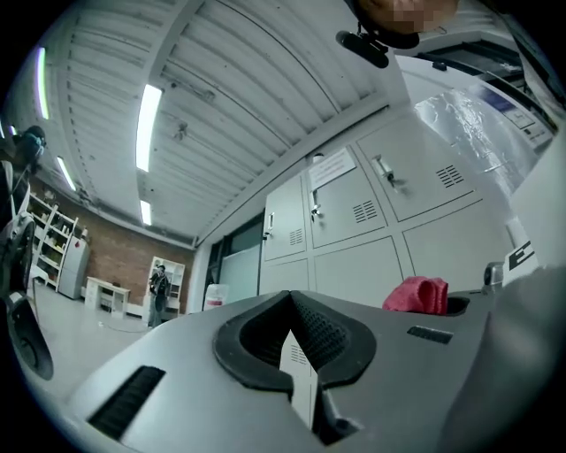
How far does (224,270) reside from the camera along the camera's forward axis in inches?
114.69

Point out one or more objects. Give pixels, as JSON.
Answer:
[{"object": "red cloth", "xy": [415, 295]}]

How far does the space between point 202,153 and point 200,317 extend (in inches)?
85.51

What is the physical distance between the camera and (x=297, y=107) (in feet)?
3.75

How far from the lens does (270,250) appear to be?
658 millimetres

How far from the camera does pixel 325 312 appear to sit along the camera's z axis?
7.1 cm

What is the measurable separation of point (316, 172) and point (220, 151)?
5.274 ft

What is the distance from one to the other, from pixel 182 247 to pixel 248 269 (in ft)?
10.17

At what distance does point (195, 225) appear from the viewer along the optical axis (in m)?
3.37

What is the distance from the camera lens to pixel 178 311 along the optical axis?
111.02 inches

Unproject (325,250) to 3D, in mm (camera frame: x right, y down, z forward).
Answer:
(138, 88, 444)

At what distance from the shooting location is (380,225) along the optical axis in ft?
1.12

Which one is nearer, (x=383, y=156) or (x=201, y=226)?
(x=383, y=156)

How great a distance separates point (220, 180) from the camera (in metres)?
2.05

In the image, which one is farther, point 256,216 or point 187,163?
point 256,216

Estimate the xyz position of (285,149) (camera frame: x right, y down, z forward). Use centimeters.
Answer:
(-0.5, -100.2, 161.2)

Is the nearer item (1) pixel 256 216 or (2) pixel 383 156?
(2) pixel 383 156

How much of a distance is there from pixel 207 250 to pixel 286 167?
3473 mm
